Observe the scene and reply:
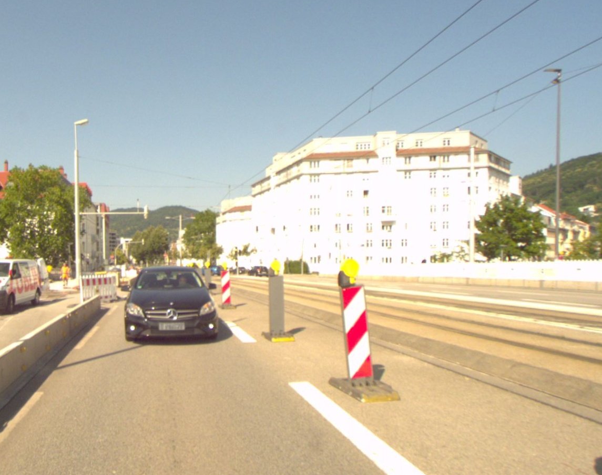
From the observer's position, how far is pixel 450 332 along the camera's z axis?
10311 millimetres

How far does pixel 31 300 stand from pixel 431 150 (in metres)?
82.0

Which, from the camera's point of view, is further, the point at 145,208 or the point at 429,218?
the point at 429,218

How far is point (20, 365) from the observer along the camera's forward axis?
539 centimetres

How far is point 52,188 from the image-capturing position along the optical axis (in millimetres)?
60876

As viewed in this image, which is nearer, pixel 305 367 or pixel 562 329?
pixel 305 367

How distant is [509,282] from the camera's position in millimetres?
31442

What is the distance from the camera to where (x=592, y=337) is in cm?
999

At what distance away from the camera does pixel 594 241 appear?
238 ft

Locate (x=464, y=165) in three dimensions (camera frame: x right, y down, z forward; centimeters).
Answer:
(2414, -1136, 9039)

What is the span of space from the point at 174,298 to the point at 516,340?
580cm

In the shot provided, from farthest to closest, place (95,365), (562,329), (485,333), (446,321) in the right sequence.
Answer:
(446,321) → (562,329) → (485,333) → (95,365)

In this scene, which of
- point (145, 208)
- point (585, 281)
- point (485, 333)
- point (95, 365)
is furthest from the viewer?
point (145, 208)

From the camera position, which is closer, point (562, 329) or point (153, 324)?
point (153, 324)

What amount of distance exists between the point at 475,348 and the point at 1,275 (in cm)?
1620

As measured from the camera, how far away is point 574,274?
27594 mm

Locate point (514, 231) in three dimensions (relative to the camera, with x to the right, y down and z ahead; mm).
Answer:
(24836, -401, 71376)

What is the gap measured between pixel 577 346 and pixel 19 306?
15.5 m

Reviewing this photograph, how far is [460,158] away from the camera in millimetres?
90576

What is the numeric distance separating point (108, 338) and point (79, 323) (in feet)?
3.31

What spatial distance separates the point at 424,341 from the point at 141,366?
15.7ft

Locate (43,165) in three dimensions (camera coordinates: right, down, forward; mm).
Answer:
(-37083, -10853, 62804)

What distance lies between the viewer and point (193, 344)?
8.99 metres
